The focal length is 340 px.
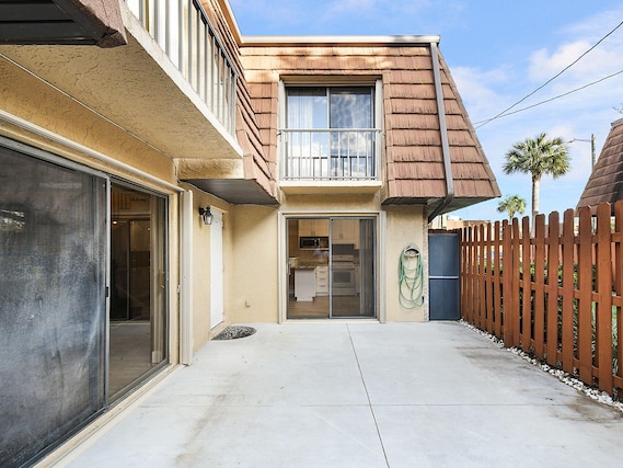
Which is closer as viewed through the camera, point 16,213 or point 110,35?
point 110,35

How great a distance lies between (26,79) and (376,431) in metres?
3.45

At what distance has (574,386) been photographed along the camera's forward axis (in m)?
3.48

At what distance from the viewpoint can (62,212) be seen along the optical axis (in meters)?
2.61

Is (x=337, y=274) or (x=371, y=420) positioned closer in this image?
(x=371, y=420)

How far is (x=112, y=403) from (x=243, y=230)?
4012mm

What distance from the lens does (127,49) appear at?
1.91m

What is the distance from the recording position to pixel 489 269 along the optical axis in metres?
5.53

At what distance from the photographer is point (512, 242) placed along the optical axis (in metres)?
4.85

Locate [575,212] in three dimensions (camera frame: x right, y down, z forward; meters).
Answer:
(2.94, -0.24, 3.70)

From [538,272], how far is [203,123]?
4241 millimetres

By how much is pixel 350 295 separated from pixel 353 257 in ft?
2.98

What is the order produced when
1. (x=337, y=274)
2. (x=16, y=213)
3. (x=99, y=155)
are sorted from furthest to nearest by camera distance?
(x=337, y=274) → (x=99, y=155) → (x=16, y=213)

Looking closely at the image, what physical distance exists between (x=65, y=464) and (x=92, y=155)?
223 cm

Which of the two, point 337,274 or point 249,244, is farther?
point 337,274

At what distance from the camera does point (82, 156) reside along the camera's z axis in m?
2.75

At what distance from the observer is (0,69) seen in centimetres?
202

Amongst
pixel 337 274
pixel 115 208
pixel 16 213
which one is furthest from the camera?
pixel 337 274

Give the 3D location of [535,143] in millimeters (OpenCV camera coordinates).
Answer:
(12929, -5232, 19259)

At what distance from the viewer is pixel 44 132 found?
7.60 ft

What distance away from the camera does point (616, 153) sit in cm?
830

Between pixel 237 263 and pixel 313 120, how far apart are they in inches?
128

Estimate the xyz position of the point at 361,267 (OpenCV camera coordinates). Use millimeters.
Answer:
(1080, 722, 7265)
